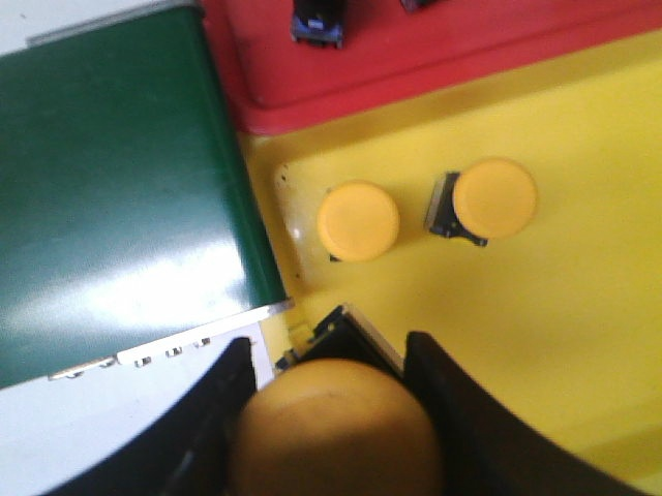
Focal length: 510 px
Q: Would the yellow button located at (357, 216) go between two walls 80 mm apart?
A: yes
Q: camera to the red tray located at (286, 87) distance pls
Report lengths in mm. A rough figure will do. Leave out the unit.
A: 303
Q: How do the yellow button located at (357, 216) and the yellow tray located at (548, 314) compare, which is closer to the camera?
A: yellow button
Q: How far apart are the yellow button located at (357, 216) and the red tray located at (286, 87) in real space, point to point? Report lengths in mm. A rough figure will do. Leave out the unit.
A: 117
